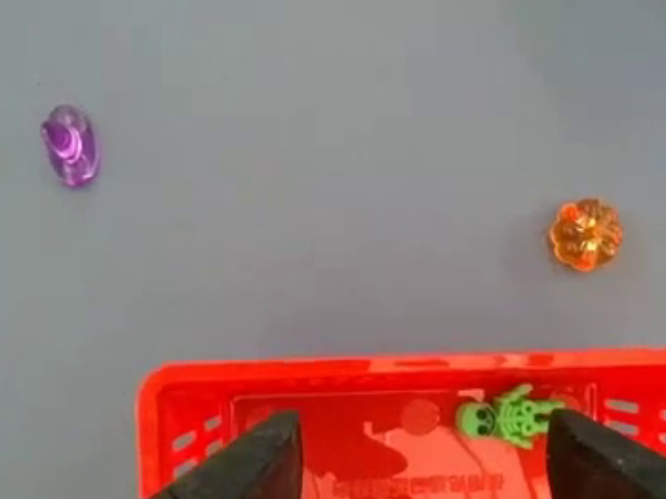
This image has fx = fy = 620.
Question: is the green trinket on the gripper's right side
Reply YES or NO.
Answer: YES

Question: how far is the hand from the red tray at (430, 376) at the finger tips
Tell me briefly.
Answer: It measures 0.054 meters.

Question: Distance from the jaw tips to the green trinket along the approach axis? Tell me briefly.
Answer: About 0.080 meters.

